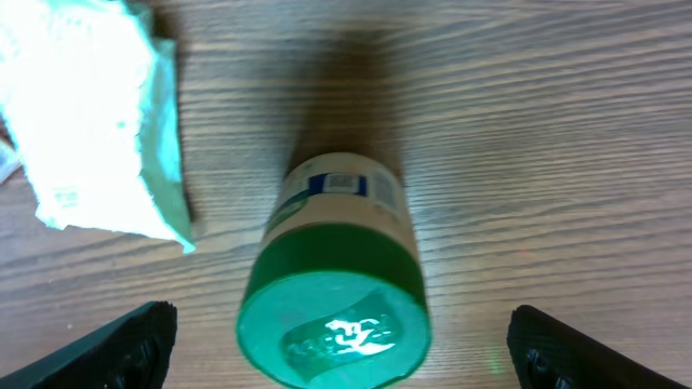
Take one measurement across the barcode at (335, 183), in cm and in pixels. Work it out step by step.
Real size ≈ 1.3 cm
Edges: (324, 183), (357, 183)
Size in the image = 357 - 324 = 33 px
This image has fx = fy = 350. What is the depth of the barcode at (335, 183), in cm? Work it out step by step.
Distance from the camera = focal length * real size / size in the image = 350 * 1.3 / 33 = 13.8 cm
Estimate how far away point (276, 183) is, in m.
0.184
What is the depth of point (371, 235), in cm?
11.6
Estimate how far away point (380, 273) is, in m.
0.104
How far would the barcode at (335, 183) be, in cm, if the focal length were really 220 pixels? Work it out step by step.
Distance from the camera = focal length * real size / size in the image = 220 * 1.3 / 33 = 8.7 cm
